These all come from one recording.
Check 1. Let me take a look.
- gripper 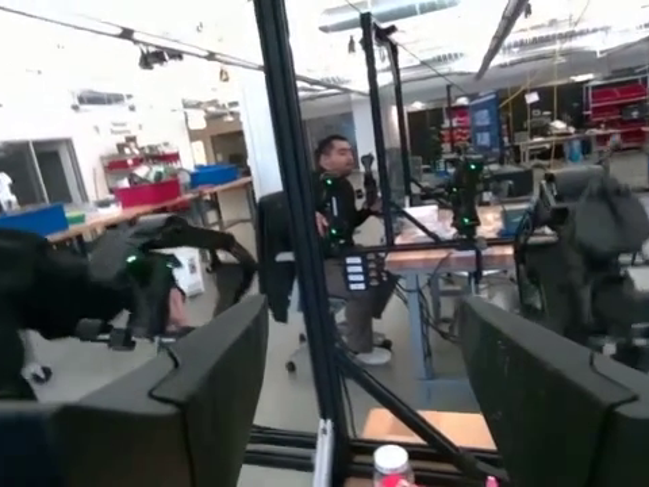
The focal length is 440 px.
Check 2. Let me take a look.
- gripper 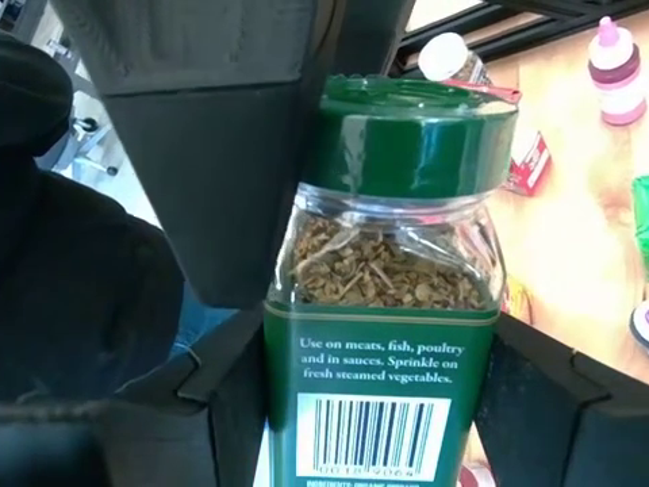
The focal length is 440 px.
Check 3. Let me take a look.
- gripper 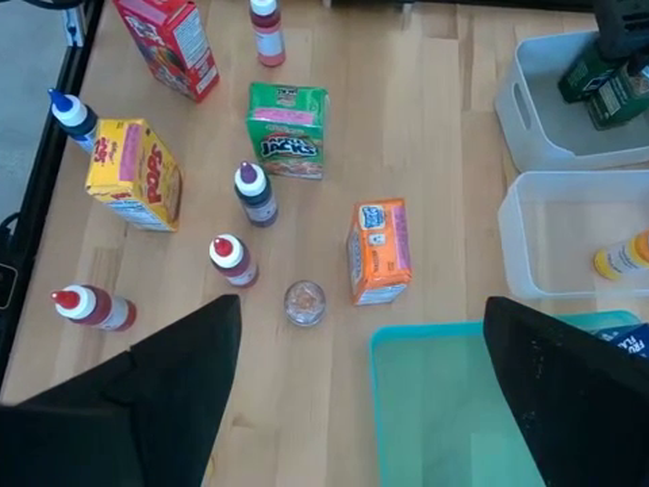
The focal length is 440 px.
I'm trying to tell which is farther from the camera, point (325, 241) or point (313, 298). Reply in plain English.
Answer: Point (325, 241) is farther.
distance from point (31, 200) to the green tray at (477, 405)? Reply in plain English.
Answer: I'd say 1.8 ft.
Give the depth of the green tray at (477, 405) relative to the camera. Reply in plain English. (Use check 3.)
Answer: The camera is 1.4 ft from the green tray at (477, 405).
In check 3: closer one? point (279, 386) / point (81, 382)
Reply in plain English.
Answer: point (81, 382)
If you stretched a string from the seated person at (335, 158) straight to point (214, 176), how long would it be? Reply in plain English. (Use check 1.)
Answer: Approximately 10.8 ft.
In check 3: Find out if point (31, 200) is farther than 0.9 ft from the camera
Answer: Yes
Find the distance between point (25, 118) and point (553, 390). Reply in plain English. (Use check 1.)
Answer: My estimate is 18.1 ft.
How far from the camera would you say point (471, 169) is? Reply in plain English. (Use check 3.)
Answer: Estimated at 1.7 ft.
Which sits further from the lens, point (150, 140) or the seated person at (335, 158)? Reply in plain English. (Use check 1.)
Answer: It would be point (150, 140).
